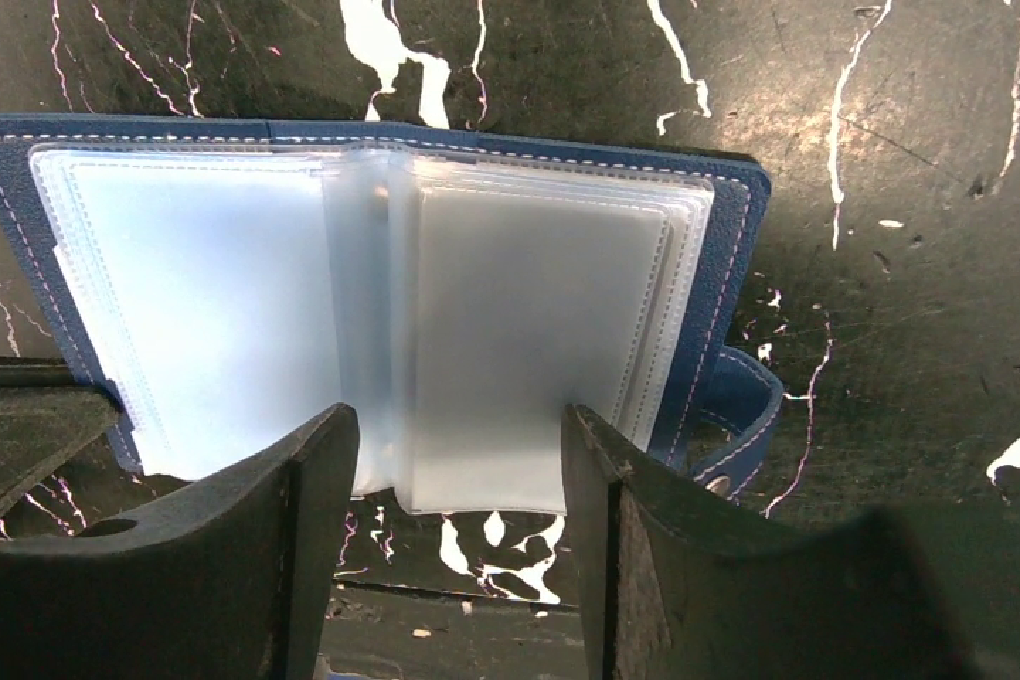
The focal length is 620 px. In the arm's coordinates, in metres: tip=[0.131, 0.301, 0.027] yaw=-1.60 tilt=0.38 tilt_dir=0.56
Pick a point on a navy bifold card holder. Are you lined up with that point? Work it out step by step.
Navy bifold card holder: pixel (458, 282)
Spot straight below the gripper: (459, 406)
Error right in the image ≈ 0.001 m
Error up in the image ≈ 0.035 m
Image right, in the arm's axes = (cos(yaw), sin(yaw)) = (cos(-1.60), sin(-1.60)) = (-0.029, -1.000)
Image up, in the arm's axes = (-sin(yaw), cos(yaw)) = (1.000, -0.029)
Move = error right · image right + error up · image up = 0.001 · (-0.029, -1.000) + 0.035 · (1.000, -0.029) = (0.035, -0.002) m
Goal = tip + move = (0.131, 0.301) + (0.035, -0.002) = (0.166, 0.299) m
Length of the move = √(0.035² + (-0.002)²) = 0.035 m
Lined up (within 0.02 m)? 0.035 ≥ 0.02, so no
